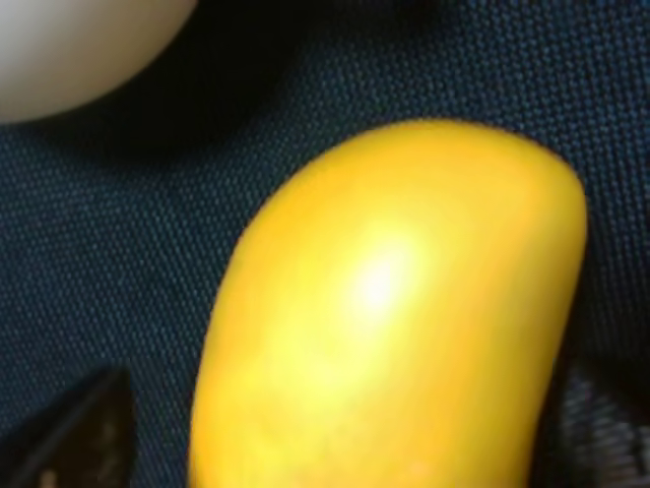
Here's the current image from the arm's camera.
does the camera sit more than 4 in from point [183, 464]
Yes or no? yes
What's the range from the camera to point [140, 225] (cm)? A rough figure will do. Point [140, 225] sits about 14 cm away.
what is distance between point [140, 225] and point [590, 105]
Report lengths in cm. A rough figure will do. ~10 cm
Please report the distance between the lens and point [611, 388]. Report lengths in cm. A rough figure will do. It's about 11 cm away.
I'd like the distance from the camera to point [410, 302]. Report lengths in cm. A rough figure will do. The depth is 8 cm.
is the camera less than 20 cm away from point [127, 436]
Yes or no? yes
